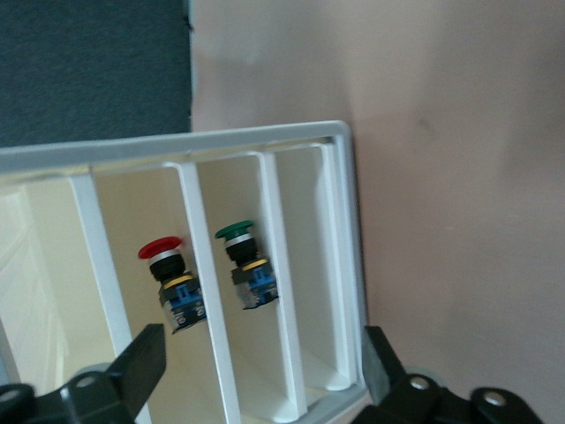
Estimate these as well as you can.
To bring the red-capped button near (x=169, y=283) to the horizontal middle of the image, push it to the right.
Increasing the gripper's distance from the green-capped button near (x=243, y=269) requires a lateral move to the right.
